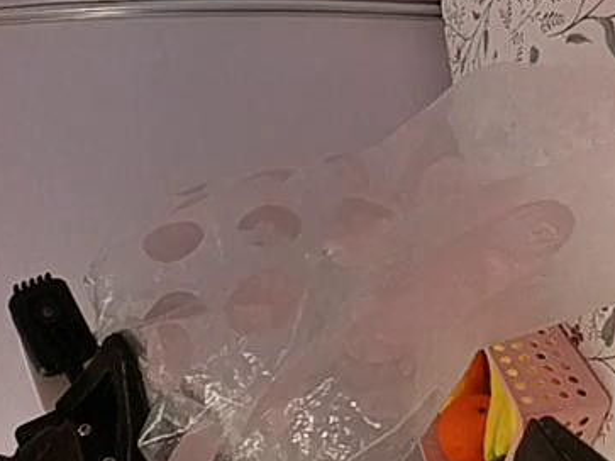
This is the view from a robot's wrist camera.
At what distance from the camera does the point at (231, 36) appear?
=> approx. 0.770 metres
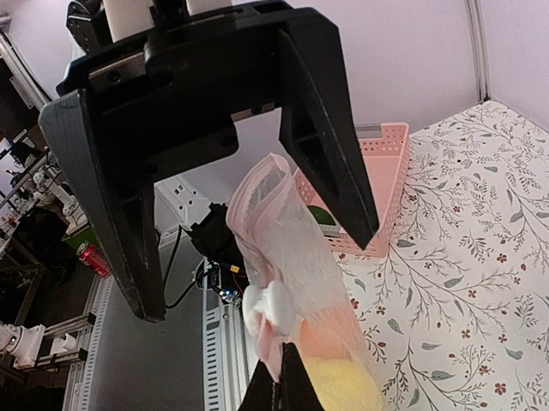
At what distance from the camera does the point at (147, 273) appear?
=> approx. 0.086 metres
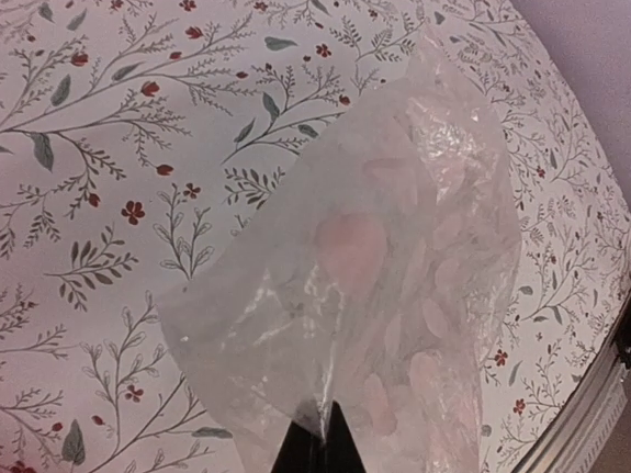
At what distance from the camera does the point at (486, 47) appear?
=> approx. 0.455 metres
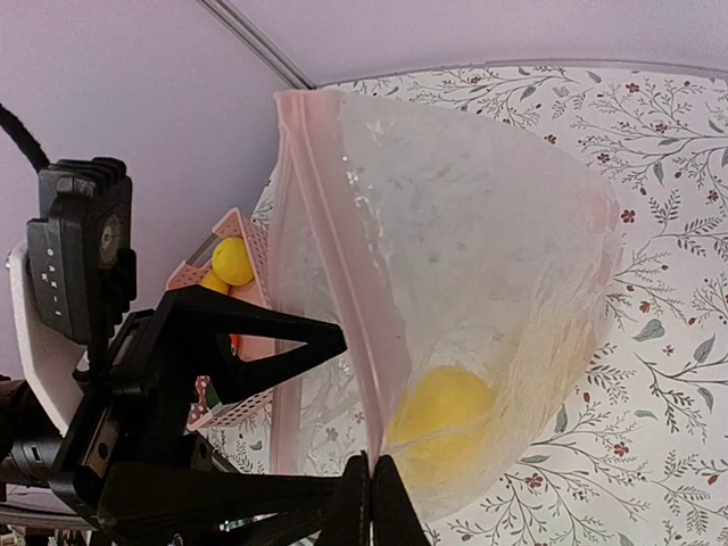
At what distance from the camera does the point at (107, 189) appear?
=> approx. 0.093 metres
